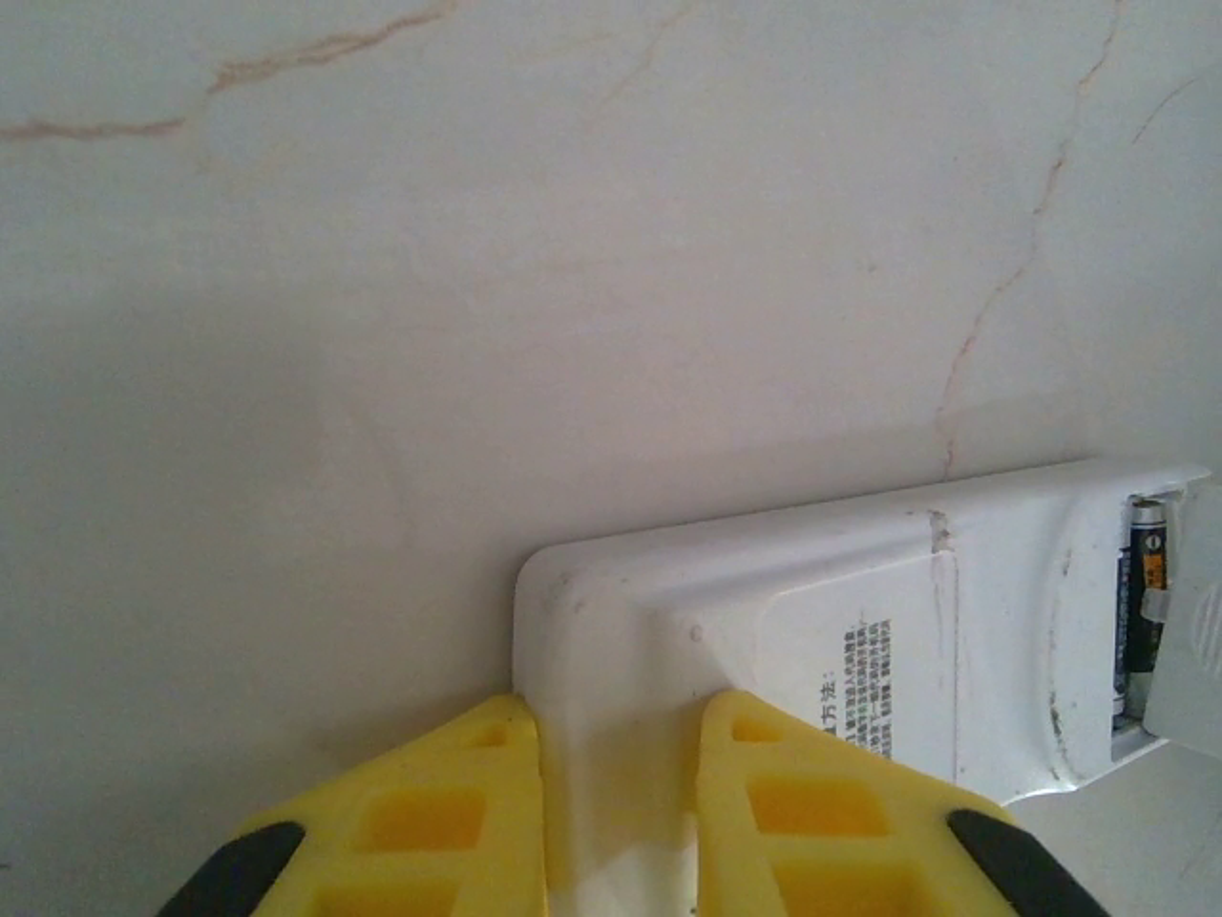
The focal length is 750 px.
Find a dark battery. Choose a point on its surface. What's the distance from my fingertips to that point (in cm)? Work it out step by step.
Where the fingertips would meet: pixel (624, 737), depth ≈ 9.4 cm
Dark battery: pixel (1148, 530), depth ≈ 13.8 cm
Ahead = object depth - fingertip depth = 13.8 - 9.4 = 4.4 cm
Right of the fingertips ≈ 9.8 cm
Down from the fingertips ≈ -2.1 cm
Total distance = √(ahead² + right² + down²) = √(4.4² + 9.8² + (-2.1)²) = 10.9 cm
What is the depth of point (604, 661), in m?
0.08
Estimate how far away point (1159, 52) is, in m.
0.16
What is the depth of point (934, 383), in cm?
13.0
